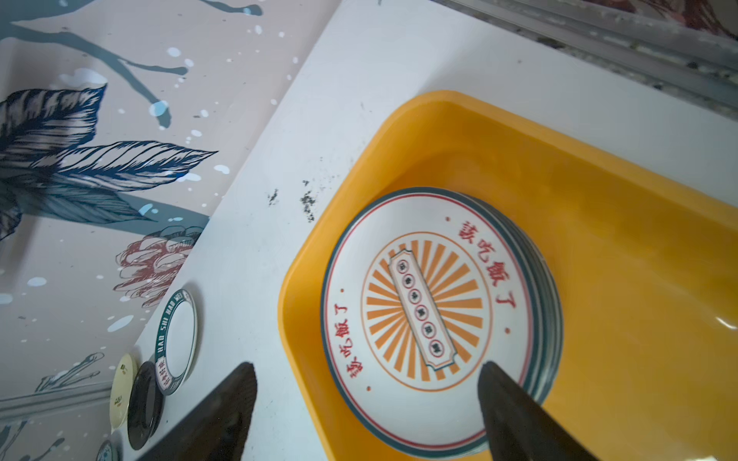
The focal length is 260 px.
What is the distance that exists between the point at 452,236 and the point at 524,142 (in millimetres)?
73

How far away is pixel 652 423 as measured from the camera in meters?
0.148

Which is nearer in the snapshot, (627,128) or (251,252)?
(627,128)

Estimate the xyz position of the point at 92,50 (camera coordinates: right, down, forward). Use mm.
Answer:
(-364, -218, 340)

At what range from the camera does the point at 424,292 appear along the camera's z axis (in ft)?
0.666

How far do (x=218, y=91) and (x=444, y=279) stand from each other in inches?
18.41

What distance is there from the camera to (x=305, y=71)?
1.460 feet

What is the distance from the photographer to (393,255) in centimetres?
22.4

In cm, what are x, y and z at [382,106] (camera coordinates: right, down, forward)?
(1.8, -14.0, 32.4)

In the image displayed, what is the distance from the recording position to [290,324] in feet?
0.813

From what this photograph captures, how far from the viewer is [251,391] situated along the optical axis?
0.301ft

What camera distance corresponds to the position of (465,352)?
6.95 inches

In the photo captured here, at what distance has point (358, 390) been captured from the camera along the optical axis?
212mm

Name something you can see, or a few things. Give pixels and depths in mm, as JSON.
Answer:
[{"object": "orange sunburst plate", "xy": [427, 315], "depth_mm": 199}]

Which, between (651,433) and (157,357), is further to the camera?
(157,357)

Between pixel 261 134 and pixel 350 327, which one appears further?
pixel 261 134

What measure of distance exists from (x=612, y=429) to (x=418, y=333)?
12.3 centimetres

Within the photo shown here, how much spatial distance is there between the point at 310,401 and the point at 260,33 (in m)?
0.485
